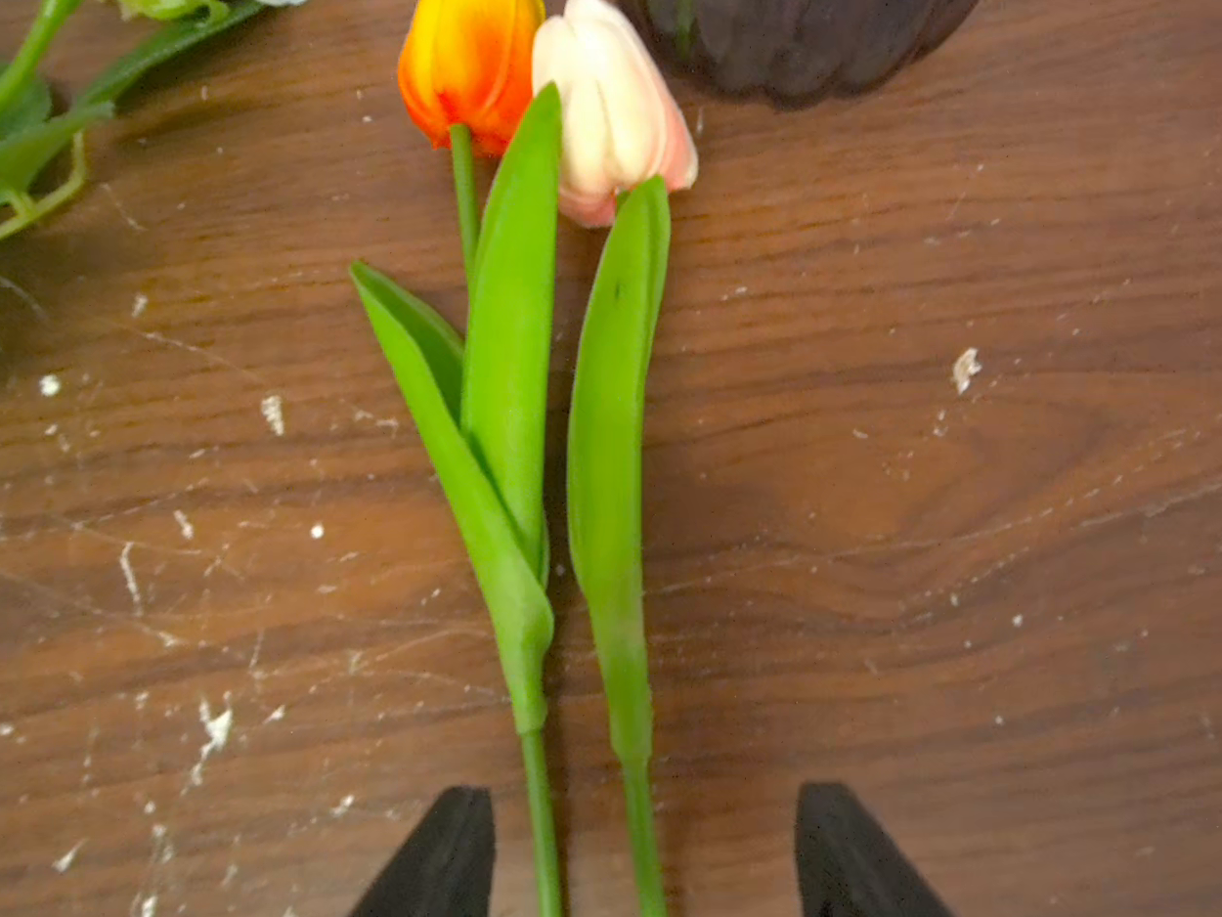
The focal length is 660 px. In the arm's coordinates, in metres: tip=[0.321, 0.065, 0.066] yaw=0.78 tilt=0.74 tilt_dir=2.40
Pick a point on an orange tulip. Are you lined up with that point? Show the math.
Orange tulip: at (470, 45)
Spot straight below the gripper: (648, 776)
Error right in the image ~ -0.041 m
Error up in the image ~ 0.155 m
Image right, in the arm's axes = (cos(yaw), sin(yaw)) = (cos(0.78), sin(0.78)) = (0.711, 0.703)
Image up, in the arm's axes = (-sin(yaw), cos(yaw)) = (-0.703, 0.711)
Move = error right * image right + error up * image up = -0.041 * (0.711, 0.703) + 0.155 * (-0.703, 0.711) = (-0.138, 0.081) m
New position = tip + move = (0.321, 0.065) + (-0.138, 0.081) = (0.183, 0.146) m
Length of the move = sqrt((-0.138)**2 + 0.081**2) = 0.160 m
Lined up (within 0.02 m)? 0.160 >= 0.02, so no
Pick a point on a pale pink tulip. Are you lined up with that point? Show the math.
Pale pink tulip: at (613, 104)
Spot straight below the gripper: (648, 776)
Error right in the image ~ -0.006 m
Error up in the image ~ 0.134 m
Image right, in the arm's axes = (cos(yaw), sin(yaw)) = (cos(0.78), sin(0.78)) = (0.711, 0.703)
Image up, in the arm's axes = (-sin(yaw), cos(yaw)) = (-0.703, 0.711)
Move = error right * image right + error up * image up = -0.006 * (0.711, 0.703) + 0.134 * (-0.703, 0.711) = (-0.098, 0.091) m
New position = tip + move = (0.321, 0.065) + (-0.098, 0.091) = (0.223, 0.156) m
Length of the move = sqrt((-0.098)**2 + 0.091**2) = 0.134 m
Lined up (within 0.02 m)? 0.134 >= 0.02, so no
